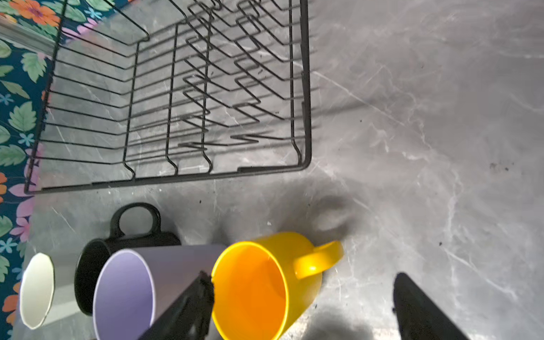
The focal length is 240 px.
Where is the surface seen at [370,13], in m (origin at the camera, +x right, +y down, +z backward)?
(0.127, -0.190, -0.280)

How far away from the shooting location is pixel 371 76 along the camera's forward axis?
0.892 feet

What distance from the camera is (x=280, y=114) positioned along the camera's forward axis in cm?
33.1

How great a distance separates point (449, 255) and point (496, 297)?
0.045 m

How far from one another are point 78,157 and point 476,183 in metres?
0.725

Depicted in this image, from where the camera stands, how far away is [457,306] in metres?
0.213

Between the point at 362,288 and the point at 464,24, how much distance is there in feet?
0.955

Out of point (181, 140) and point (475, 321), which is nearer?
point (475, 321)

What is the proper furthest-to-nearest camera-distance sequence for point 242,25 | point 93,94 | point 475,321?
point 93,94 → point 242,25 → point 475,321

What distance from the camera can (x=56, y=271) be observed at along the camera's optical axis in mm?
345

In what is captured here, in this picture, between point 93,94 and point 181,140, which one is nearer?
point 181,140

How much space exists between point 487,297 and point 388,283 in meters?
0.084

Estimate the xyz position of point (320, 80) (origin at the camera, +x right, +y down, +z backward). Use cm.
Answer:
(6.7, -11.3, -30.6)

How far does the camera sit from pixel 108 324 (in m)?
0.264

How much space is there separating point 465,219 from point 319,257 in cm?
14.8

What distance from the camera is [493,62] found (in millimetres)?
210

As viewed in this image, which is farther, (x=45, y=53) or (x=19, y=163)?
(x=45, y=53)

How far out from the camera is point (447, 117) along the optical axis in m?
0.228

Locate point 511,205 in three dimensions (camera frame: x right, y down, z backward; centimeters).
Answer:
(22.0, 3.1, -19.7)

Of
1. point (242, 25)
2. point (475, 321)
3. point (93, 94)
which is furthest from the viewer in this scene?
point (93, 94)

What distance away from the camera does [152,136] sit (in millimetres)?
459

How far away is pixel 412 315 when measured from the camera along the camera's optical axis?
2.96 inches
